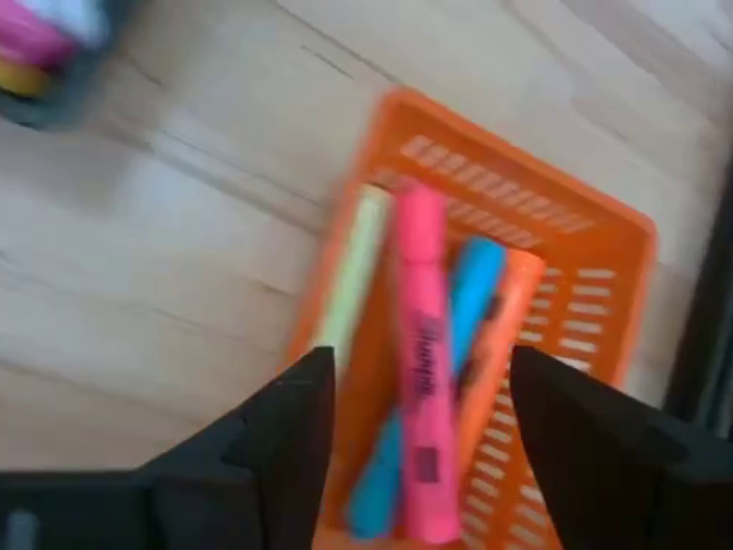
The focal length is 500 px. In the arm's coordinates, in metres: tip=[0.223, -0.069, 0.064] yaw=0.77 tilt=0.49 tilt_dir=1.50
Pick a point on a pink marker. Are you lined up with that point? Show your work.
Pink marker: pixel (419, 382)
Spot straight below the gripper: (343, 328)
Gap right in the image: about 0.026 m
Gap up in the image: about -0.020 m
Image right, in the arm's axes = (cos(yaw), sin(yaw)) = (cos(0.77), sin(0.77)) = (0.718, 0.696)
Image up, in the arm's axes = (-sin(yaw), cos(yaw)) = (-0.696, 0.718)
Move = gap right * image right + gap up * image up = 0.026 * (0.718, 0.696) + (-0.020) * (-0.696, 0.718) = (0.033, 0.004) m
Target = tip + move = (0.223, -0.069) + (0.033, 0.004) = (0.256, -0.065) m
Length of the move = sqrt(0.033^2 + 0.004^2) = 0.033 m
Lined up (within 0.02 m)? 0.033 >= 0.02, so no
